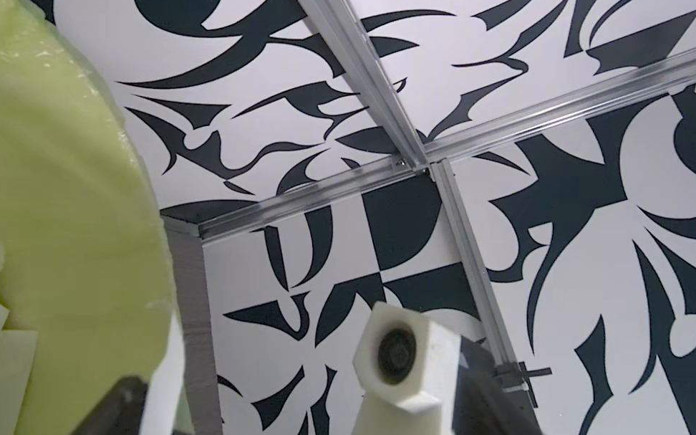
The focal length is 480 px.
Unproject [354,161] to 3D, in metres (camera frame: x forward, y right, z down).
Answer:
(0.831, 0.009, -0.094)

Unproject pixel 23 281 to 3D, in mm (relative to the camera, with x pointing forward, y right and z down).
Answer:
(260, -183, 33)

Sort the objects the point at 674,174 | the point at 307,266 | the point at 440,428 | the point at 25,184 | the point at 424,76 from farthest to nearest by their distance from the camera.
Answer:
the point at 307,266 > the point at 674,174 > the point at 424,76 > the point at 25,184 > the point at 440,428

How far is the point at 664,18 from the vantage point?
611 mm

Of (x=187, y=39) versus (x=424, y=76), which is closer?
(x=187, y=39)

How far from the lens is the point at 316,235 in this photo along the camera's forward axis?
897mm

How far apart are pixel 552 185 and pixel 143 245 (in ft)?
2.31

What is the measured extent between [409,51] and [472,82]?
0.15 metres

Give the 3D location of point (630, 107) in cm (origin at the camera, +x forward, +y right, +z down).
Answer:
(78.3, 43.3, -16.5)

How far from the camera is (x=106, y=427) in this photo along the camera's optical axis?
83 mm

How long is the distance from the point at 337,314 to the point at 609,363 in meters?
0.39

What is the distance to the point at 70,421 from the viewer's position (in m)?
0.24

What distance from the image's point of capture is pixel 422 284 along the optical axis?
2.731ft

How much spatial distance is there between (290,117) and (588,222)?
47.9 centimetres

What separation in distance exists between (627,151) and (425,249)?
0.33m

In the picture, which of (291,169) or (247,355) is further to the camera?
(247,355)

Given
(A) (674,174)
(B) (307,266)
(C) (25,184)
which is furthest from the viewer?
(B) (307,266)

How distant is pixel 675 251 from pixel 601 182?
124 mm

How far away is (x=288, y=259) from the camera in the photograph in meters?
0.90

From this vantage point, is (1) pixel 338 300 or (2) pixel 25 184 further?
(1) pixel 338 300

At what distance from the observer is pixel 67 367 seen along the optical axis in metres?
0.25

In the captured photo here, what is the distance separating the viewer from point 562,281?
0.78 m

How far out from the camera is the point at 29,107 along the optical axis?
0.21 m
